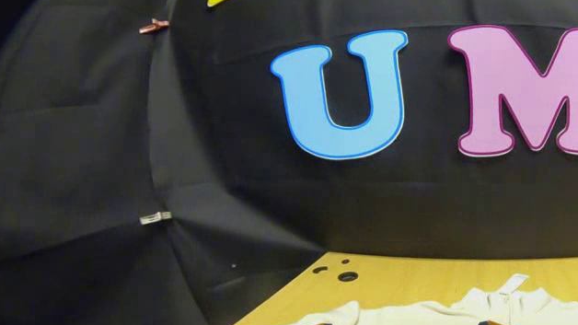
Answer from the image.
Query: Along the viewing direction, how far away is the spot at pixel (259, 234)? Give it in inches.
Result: 37.1 inches
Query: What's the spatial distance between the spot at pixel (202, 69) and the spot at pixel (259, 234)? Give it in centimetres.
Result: 63.2 centimetres
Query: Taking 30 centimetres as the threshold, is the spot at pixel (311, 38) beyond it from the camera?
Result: Yes
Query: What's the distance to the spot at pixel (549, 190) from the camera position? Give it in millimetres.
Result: 430 millimetres
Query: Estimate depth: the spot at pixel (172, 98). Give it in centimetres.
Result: 95.7 centimetres
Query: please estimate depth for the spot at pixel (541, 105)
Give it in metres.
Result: 0.404 metres
